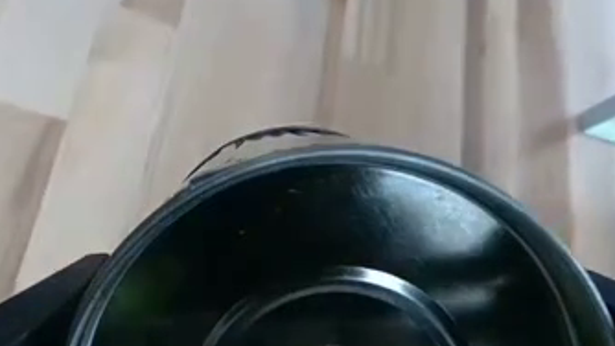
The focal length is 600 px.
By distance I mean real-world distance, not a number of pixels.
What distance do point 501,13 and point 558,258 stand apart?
385 mm

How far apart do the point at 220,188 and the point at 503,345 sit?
4.3 centimetres

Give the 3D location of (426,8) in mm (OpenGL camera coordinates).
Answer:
(77, 108, -397)

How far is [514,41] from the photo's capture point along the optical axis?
1.392 feet

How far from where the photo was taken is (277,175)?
0.074 meters

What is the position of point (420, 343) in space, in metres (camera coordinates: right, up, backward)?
(0.015, -0.022, -0.078)

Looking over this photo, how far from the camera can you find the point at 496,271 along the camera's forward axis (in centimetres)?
7.9

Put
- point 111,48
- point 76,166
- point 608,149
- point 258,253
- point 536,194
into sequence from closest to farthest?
point 258,253 → point 76,166 → point 111,48 → point 536,194 → point 608,149

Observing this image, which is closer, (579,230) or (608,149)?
(579,230)

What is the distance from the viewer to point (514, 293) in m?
0.080

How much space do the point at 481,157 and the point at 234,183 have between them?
0.324 m

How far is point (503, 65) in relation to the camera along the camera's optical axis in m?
0.411

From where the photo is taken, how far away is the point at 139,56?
296 millimetres

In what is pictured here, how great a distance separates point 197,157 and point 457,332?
0.228 metres

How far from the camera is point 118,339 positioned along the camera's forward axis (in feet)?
0.247

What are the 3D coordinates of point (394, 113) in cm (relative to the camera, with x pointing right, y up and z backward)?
(5.1, 3.5, -35.7)

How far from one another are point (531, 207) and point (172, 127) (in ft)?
0.750

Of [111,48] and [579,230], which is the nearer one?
[111,48]

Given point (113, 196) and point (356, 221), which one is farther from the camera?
point (113, 196)

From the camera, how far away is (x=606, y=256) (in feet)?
1.297

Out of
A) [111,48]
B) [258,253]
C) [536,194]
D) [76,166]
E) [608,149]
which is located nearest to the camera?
[258,253]

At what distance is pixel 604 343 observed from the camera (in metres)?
0.082

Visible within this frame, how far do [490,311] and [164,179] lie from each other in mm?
224
